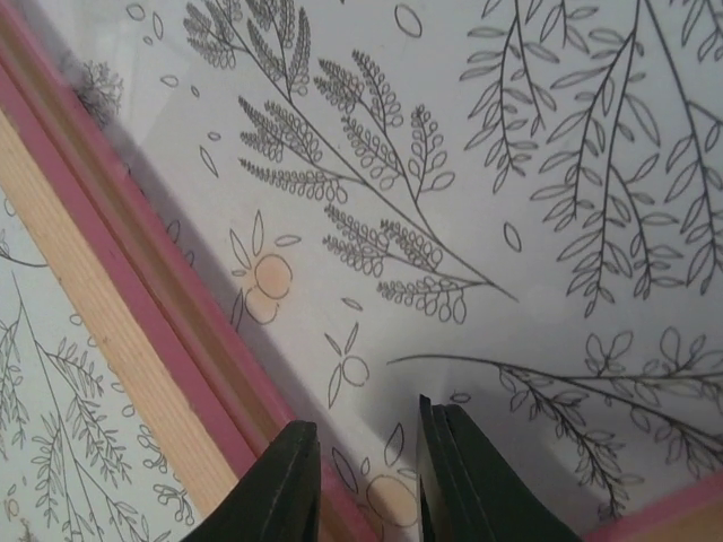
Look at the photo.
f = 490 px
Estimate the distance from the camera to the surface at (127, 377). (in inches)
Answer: 4.3 inches
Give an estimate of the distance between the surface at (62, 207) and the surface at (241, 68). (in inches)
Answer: 2.1 inches
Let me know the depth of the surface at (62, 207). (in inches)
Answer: 4.5 inches
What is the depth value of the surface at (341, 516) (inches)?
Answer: 4.2 inches
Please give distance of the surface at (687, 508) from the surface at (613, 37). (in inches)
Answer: 3.2 inches
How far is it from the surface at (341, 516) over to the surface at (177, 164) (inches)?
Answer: 3.7 inches
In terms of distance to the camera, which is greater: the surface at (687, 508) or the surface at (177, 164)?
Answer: the surface at (177, 164)
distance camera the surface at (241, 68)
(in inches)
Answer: 4.4 inches
